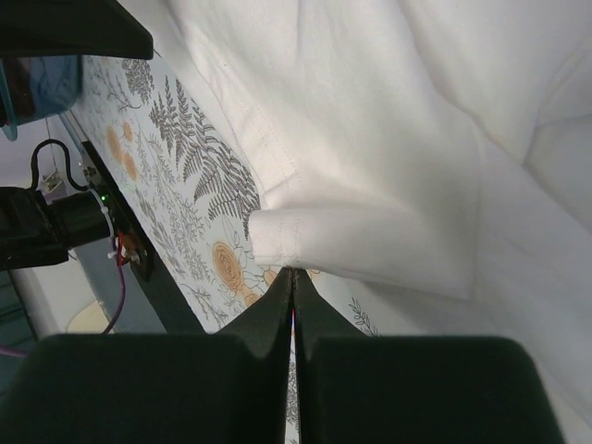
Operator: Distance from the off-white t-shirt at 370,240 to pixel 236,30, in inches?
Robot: 4.1 inches.
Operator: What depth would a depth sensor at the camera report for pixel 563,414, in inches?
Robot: 4.5 inches.
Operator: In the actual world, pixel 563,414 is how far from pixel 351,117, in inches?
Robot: 4.6 inches.
